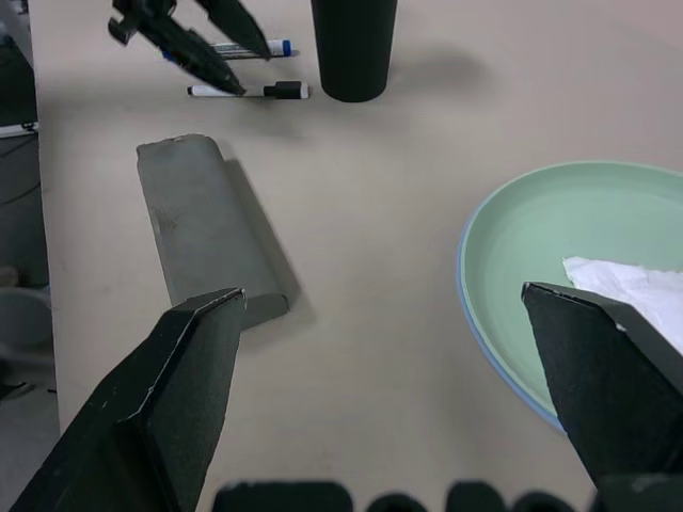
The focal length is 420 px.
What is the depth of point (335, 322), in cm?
25.5
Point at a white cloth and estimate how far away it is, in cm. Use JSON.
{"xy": [653, 292], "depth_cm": 23.2}
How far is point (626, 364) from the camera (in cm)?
6.7
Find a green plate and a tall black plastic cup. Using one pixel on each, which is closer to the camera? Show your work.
Green plate: at (601, 210), depth: about 27.7 cm
Tall black plastic cup: at (354, 29), depth: about 32.4 cm
Comparison: 27.7 < 32.4
Answer: green plate
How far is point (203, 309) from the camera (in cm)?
8.1
